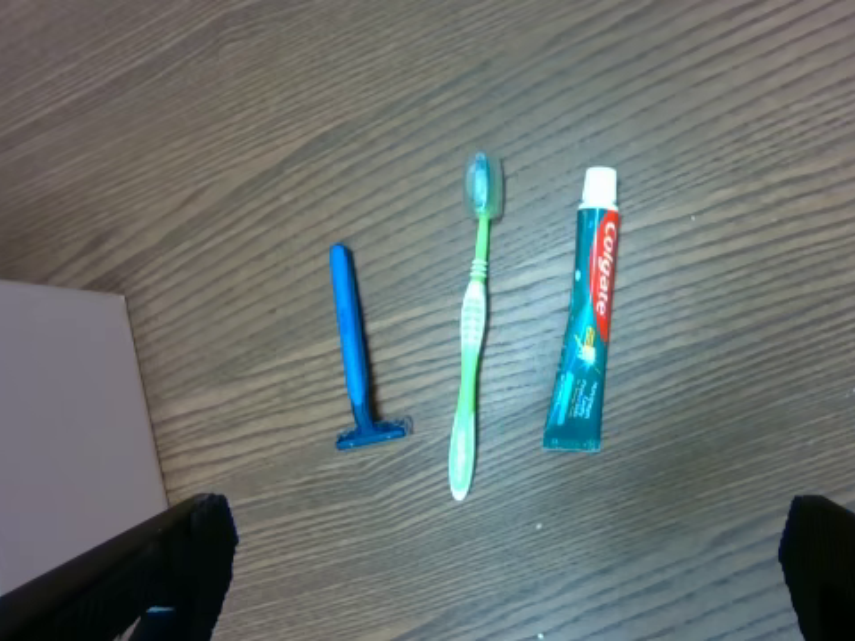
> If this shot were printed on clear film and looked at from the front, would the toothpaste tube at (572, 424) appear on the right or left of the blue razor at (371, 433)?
Right
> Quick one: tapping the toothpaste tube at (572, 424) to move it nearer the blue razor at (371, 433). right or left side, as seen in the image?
Right
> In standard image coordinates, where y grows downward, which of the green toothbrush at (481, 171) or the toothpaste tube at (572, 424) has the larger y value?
The toothpaste tube
